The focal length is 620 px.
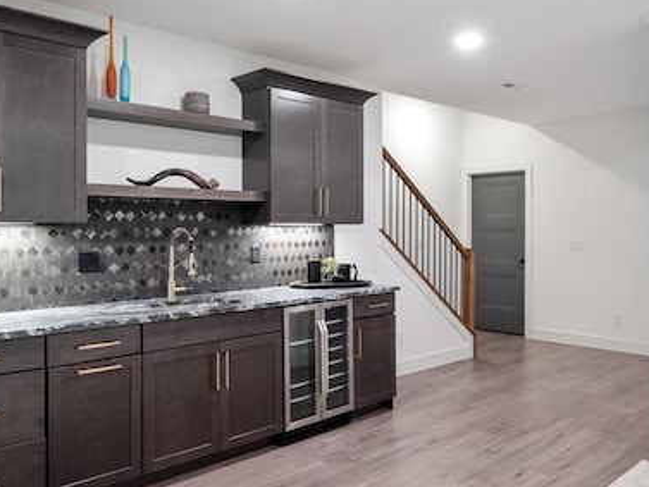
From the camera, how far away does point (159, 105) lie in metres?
3.96

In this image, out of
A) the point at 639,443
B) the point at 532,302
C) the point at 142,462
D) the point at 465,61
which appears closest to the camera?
the point at 142,462

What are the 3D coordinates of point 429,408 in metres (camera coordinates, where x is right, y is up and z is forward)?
(0.79, -1.24, 4.62)

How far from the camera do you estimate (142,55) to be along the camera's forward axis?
3898mm

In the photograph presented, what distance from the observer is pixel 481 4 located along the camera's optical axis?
3.55 m

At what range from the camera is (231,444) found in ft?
11.7

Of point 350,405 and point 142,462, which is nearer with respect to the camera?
point 142,462

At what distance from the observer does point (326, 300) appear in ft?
13.5

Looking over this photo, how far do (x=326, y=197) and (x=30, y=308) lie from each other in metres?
2.09

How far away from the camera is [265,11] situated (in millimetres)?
3671

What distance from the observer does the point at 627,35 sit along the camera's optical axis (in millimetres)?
4052

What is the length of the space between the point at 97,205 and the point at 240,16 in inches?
55.8

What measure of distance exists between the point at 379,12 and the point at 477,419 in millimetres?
2798

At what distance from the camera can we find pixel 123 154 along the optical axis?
3825 millimetres

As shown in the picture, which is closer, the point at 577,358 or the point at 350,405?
the point at 350,405

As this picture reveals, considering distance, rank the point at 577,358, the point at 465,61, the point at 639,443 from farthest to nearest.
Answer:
1. the point at 577,358
2. the point at 465,61
3. the point at 639,443

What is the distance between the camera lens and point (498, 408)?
4.59m

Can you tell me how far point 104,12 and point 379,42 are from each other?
1.77m

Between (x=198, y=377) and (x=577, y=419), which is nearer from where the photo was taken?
(x=198, y=377)

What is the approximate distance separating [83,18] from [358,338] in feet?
8.81

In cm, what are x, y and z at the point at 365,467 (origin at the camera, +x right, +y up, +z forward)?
(24, -127, 349)

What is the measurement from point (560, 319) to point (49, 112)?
19.8 feet

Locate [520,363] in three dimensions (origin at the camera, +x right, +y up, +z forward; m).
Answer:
(1.96, -1.20, 6.12)
